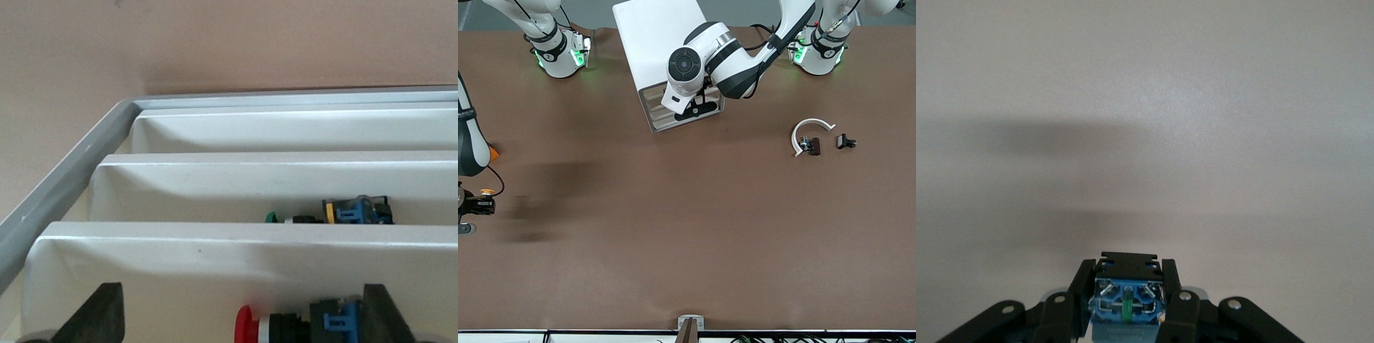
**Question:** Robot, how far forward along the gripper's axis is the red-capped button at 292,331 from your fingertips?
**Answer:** 37 mm

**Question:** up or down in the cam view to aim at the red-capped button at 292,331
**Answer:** Down

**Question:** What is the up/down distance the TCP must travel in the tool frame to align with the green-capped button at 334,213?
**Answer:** Up by 18 mm

